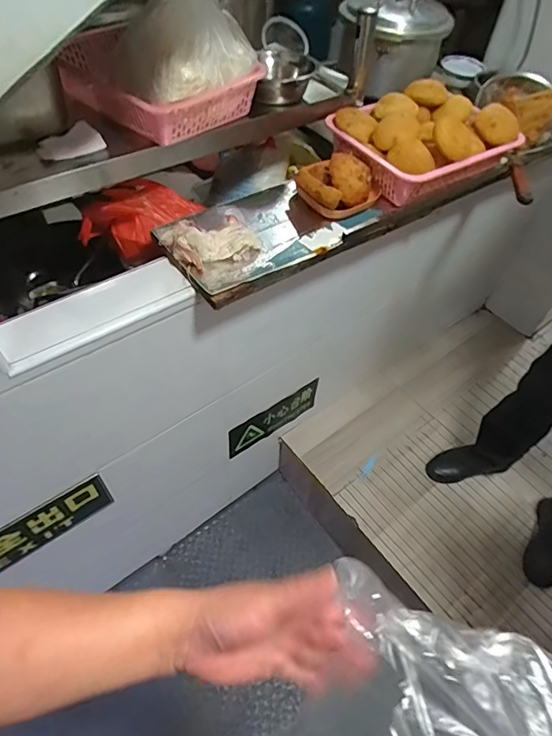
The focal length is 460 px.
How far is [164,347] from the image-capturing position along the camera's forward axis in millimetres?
768

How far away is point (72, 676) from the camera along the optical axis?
324 millimetres

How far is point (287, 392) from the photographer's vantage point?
117.7 centimetres

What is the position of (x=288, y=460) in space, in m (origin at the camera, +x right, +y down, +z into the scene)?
(0.039, 0.296, 1.484)

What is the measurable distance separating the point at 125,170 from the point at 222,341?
32.7cm

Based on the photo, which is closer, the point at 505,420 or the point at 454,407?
the point at 505,420

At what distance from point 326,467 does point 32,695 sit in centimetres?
100.7

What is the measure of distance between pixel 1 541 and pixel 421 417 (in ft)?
3.591

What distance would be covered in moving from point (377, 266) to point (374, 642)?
34.39 inches

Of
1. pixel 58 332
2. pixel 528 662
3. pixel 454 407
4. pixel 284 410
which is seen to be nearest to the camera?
pixel 528 662

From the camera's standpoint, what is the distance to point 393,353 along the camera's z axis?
1.498 metres

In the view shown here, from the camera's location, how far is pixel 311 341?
3.650 ft

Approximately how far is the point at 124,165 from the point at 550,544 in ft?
4.035

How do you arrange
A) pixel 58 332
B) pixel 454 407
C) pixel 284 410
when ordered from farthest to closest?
1. pixel 454 407
2. pixel 284 410
3. pixel 58 332

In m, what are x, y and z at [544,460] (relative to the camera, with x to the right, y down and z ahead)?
(0.771, 0.266, 1.334)

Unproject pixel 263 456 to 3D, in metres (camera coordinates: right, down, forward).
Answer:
(-0.035, 0.253, 1.326)

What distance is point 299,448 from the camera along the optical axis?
4.322ft

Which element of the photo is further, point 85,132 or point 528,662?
point 85,132

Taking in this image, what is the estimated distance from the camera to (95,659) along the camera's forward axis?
12.92 inches

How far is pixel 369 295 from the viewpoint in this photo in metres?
1.142

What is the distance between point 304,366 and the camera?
1.167m

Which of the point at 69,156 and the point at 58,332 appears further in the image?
the point at 69,156

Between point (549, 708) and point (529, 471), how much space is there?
3.851ft
